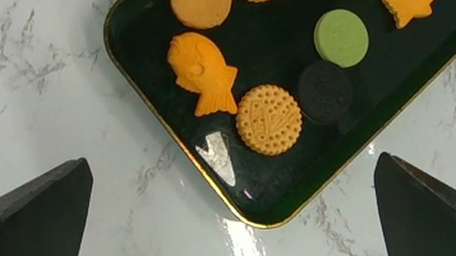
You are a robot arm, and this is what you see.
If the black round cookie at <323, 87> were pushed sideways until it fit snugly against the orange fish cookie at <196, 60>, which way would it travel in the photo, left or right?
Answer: left
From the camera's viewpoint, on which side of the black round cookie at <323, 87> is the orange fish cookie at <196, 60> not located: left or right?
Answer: right
